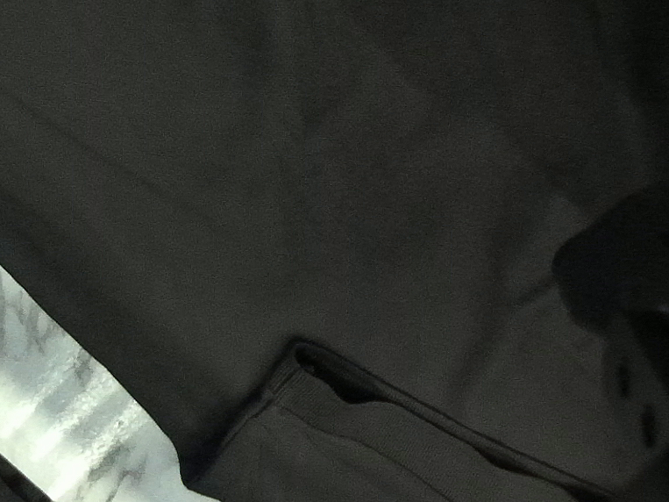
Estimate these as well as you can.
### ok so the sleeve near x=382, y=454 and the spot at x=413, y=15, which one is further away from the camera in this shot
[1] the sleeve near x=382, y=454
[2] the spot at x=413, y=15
1

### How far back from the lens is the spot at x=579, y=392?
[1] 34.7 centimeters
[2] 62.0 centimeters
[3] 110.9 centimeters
1

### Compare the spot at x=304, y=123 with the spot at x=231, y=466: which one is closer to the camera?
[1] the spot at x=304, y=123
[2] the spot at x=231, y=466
1

